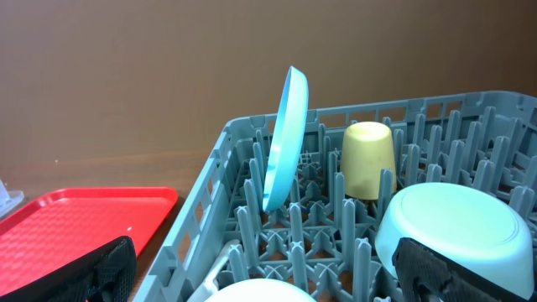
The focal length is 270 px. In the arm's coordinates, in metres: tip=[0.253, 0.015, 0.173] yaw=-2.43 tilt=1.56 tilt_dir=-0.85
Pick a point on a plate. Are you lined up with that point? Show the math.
Plate: pixel (285, 143)
Spot straight below the gripper: below the image
Error right in the image ≈ 0.012 m
Error up in the image ≈ 0.163 m
Image right, in the arm's axes = (cos(yaw), sin(yaw)) = (cos(-2.43), sin(-2.43)) = (-0.757, -0.653)
Image up, in the arm's axes = (-sin(yaw), cos(yaw)) = (0.653, -0.757)
Move = error right × image right + error up × image up = 0.012 × (-0.757, -0.653) + 0.163 × (0.653, -0.757) = (0.097, -0.131) m
New position = tip + move = (0.253, 0.015) + (0.097, -0.131) = (0.350, -0.116) m
Distance to move = √(0.097² + (-0.131)²) = 0.163 m
Lined up (within 0.02 m)? 0.163 ≥ 0.02, so no
